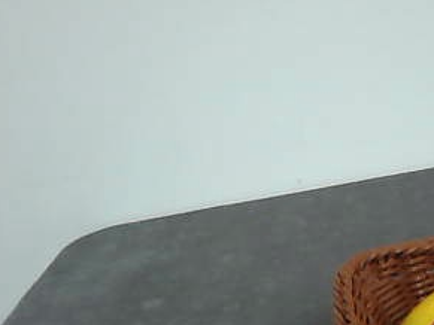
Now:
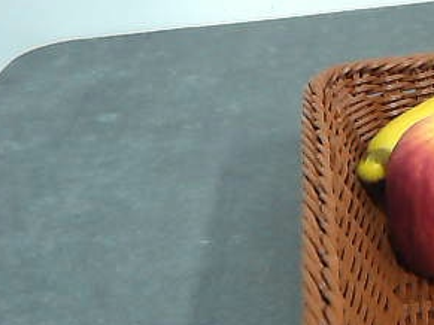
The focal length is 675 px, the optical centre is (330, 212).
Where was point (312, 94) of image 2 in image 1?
[342, 285]
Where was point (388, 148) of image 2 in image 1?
out of view
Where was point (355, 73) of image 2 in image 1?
[381, 259]
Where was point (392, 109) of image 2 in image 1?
[419, 289]
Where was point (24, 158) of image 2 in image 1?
out of view
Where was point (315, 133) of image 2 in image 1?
out of view
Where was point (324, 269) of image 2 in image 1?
out of view
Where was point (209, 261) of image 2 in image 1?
out of view
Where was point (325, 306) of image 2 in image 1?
out of view
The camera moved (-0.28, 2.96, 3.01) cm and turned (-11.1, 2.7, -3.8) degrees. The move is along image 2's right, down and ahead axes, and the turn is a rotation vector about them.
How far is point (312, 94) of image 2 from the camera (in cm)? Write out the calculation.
Match in image 1: (342, 285)
Lens distortion: small
Without the rotation = (342, 285) rotated by (11.1, -2.7, 3.8) degrees = (310, 153)
Disparity in y = 153 - 94 = 59 px
Pixels from centre = 153 - 212 = -59 px
Depth = (focal length * move down - pixels from centre * move ahead) / disparity = (675 * 2.96 - (-59) * 3.01) / 59 = (1998 - (-177.59)) / 59 = 2175.59 / 59 = 36.9 cm
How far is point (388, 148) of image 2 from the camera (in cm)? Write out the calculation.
Match in image 1: out of view, so can't triangulate
Depth: about 34.1 cm
